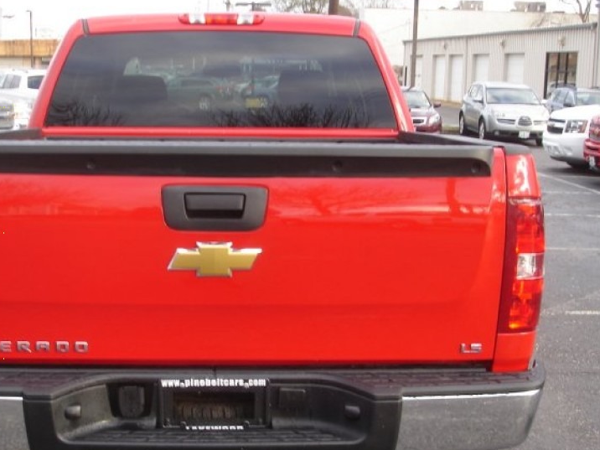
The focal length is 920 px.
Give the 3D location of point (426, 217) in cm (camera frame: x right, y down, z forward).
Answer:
(40, -2, 297)

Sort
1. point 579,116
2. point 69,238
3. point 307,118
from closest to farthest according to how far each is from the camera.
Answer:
point 69,238
point 307,118
point 579,116

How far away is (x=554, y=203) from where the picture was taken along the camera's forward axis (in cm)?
1419

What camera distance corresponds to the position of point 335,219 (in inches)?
116

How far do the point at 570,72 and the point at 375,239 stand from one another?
133 feet

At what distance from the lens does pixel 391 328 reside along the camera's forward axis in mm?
3048

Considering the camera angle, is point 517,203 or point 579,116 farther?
point 579,116

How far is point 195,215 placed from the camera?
2.90 m

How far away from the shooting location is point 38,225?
287cm

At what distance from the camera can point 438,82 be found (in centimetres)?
5516

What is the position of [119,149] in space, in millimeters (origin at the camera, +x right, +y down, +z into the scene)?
(-566, -237, 2874)

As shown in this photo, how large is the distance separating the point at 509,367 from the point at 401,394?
1.44 ft

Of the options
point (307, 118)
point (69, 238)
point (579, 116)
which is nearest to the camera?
point (69, 238)

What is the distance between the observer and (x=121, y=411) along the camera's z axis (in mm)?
3020

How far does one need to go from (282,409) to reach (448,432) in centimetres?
55

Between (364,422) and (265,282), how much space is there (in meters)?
0.56

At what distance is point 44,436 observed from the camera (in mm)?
2894

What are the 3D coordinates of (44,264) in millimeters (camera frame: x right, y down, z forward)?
(-813, 125, 2898)

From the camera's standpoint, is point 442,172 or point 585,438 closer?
point 442,172

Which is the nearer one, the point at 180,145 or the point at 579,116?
the point at 180,145

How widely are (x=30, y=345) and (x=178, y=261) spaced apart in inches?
22.7

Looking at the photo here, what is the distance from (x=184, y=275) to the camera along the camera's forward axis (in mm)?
2919

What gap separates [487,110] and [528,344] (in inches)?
857
